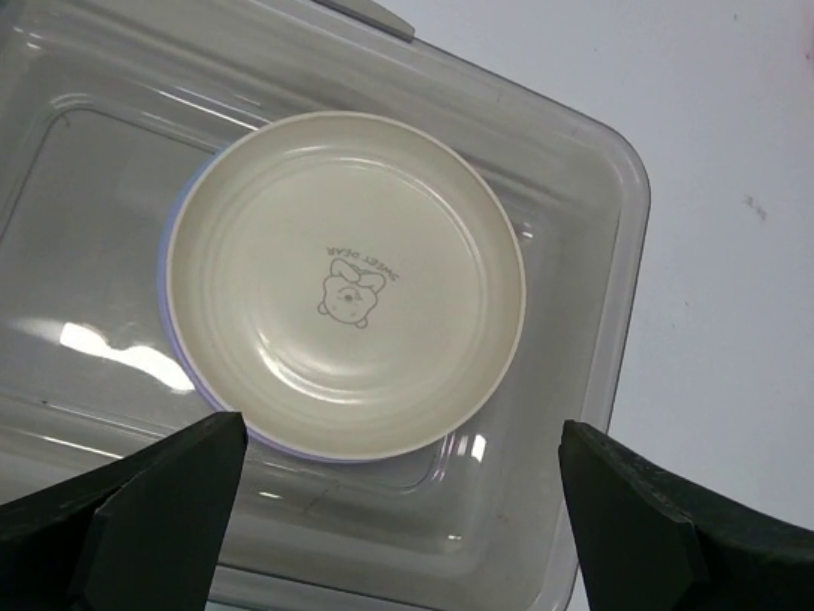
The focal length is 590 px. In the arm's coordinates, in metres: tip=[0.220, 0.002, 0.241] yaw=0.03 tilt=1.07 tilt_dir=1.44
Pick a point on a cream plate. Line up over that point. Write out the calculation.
Cream plate: pixel (343, 274)
Going straight down, the gripper lands at: (324, 444)
Offset right in the image ≈ 0.009 m
Offset up in the image ≈ 0.093 m
Image right, in the arm's axes = (cos(yaw), sin(yaw)) = (cos(0.03), sin(0.03)) = (1.000, 0.030)
Image up, in the arm's axes = (-sin(yaw), cos(yaw)) = (-0.030, 1.000)
Move = offset right × image right + offset up × image up = 0.009 × (1.000, 0.030) + 0.093 × (-0.030, 1.000) = (0.006, 0.093) m
New position = tip + move = (0.220, 0.002) + (0.006, 0.093) = (0.226, 0.095) m
Distance to move = √(0.006² + 0.093²) = 0.093 m
Lined up already (within 0.02 m)? 0.093 ≥ 0.02, so no
